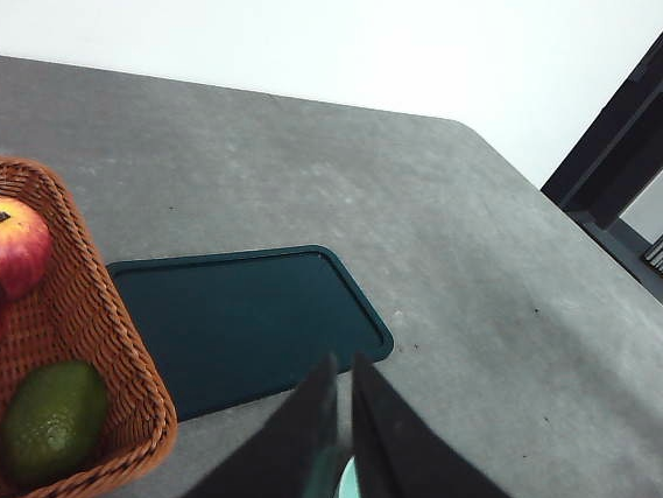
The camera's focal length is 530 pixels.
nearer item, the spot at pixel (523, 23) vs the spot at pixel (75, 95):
the spot at pixel (75, 95)
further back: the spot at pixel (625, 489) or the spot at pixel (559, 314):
the spot at pixel (559, 314)
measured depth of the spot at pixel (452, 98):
1190 mm
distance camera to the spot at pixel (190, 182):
646 mm
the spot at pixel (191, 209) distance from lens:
611 mm
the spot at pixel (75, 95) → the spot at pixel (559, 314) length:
735 mm
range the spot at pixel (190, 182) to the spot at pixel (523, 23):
857 mm
